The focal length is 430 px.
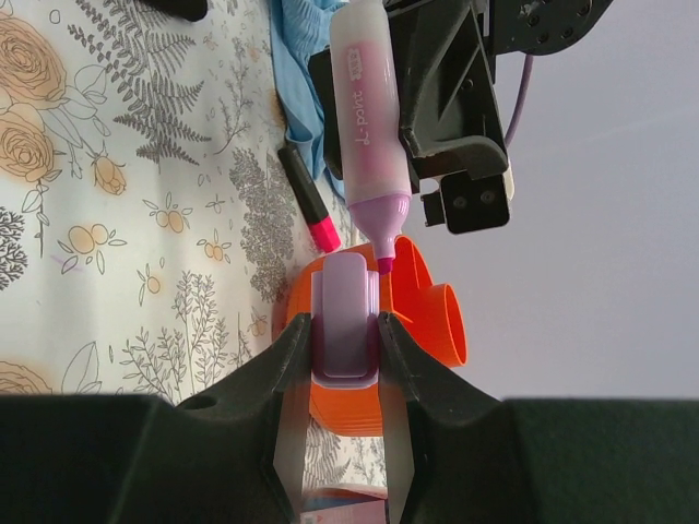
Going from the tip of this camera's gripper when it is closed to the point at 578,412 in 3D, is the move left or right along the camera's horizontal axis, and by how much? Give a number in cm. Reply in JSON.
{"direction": "right", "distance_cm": 1.9}

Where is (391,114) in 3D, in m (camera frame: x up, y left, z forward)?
(0.053, -0.015, 0.150)

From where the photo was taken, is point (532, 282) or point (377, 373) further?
point (532, 282)

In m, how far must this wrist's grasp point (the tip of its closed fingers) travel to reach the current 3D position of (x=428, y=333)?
0.158

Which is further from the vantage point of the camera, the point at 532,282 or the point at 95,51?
the point at 532,282

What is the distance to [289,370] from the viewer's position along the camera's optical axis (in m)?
0.092

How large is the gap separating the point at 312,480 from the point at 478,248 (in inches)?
19.21

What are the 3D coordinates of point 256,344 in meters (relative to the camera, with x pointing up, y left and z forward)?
(-0.052, 0.063, 0.289)

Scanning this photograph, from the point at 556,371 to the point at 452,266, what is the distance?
22.1 cm

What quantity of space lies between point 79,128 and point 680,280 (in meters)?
0.690

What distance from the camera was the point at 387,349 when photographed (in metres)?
0.107

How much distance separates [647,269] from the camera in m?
0.592

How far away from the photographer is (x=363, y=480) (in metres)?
0.390

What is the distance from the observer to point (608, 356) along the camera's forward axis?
1.969 ft

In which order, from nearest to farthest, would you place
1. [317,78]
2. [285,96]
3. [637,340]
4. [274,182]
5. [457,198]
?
[317,78], [457,198], [274,182], [285,96], [637,340]

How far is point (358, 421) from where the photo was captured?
289 mm

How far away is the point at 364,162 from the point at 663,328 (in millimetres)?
612

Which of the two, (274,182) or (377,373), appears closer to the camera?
(377,373)

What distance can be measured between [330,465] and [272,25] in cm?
40.9

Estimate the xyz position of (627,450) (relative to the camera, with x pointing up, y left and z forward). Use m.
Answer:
(-0.014, -0.021, 0.032)

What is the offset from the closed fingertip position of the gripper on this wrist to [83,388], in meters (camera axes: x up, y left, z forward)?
(-0.031, 0.109, 0.026)

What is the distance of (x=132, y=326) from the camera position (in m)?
0.203

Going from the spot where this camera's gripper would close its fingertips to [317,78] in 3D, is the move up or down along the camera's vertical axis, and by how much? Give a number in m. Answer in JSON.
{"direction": "up", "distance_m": 0.104}

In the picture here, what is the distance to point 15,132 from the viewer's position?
173 millimetres

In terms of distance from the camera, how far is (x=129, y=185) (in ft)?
0.722

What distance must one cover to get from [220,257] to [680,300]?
1.992 feet

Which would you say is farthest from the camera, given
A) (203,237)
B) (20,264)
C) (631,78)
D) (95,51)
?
(631,78)
